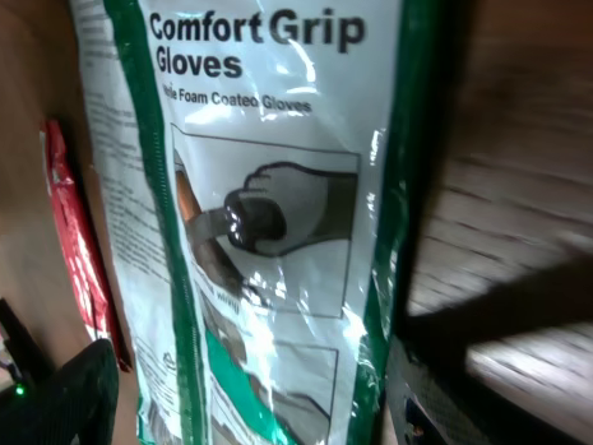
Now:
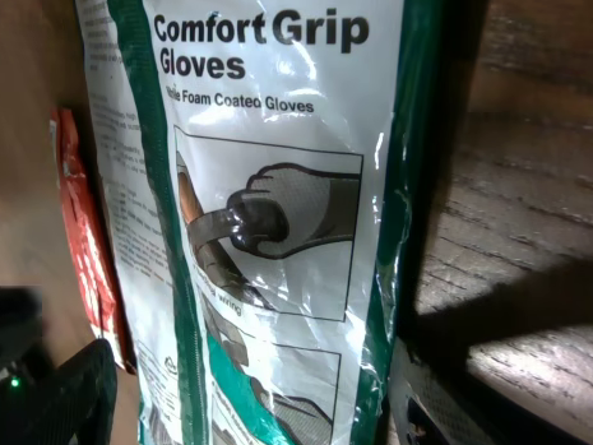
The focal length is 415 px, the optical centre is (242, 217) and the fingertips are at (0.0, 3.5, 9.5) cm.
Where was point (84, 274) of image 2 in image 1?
[77, 276]
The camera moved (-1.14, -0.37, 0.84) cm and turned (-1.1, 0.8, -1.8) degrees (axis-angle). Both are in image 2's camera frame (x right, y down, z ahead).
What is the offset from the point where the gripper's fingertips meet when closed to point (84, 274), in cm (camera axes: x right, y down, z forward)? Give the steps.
Same point in image 1: (77, 276)
Lens distortion: small
With the camera's turn undone = (77, 276) rotated by (1.1, -0.8, 1.8) degrees = (69, 263)
Parallax in x = 69 − 84 = -15 px
Pixels from centre = 69 − 242 = -173 px
Depth = (focal length × move right − pixels from centre × move ahead) / parallax = (415 × (-1.14) − (-173) × 0.84) / (-15) = (-473.1 − (-145.32)) / (-15) = -327.78 / (-15) = 21.9 cm
Right of the camera = (x − centre x) × depth / focal length = (84 − 242) × 21.9 / 415 = -8.3 cm
Down from the camera = (y − centre y) × depth / focal length = (274 − 217) × 21.9 / 415 = 3.0 cm
Offset = (right, down, depth) − fingertips = (-8.3, 3.0, 21.9) − (0.0, 3.5, 9.5) = (-8.3, -0.5, 12.4) cm
Is that point where the fingertips would close? no
